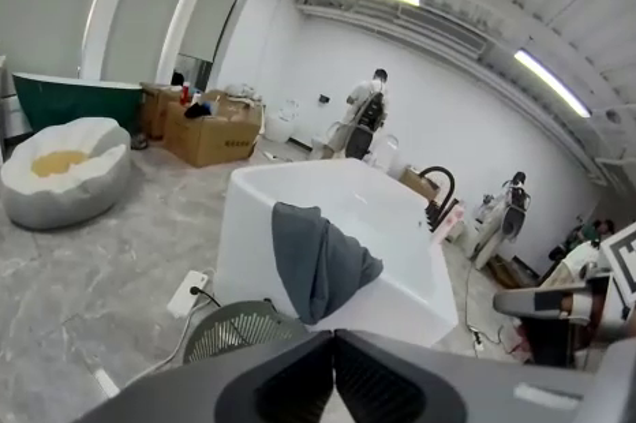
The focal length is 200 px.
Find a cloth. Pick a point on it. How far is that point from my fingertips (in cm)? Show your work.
Where the fingertips would meet: at (341, 326), depth ~ 11.0 cm
Cloth: at (315, 258), depth ~ 40.0 cm
Forward = object depth - fingertip depth = 40.0 - 11.0 = 29.0 cm
Right of the fingertips ~ -3.1 cm
Down from the fingertips ~ -0.2 cm
Total distance = sqrt(forward**2 + right**2 + down**2) = sqrt(29.0**2 + (-3.1)**2 + (-0.2)**2) = 29.2 cm
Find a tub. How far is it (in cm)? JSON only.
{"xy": [397, 283], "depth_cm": 44.0}
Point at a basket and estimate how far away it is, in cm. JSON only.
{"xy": [238, 326], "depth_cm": 57.7}
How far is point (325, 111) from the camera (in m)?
3.457
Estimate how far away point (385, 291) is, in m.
0.445
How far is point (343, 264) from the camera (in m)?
0.421
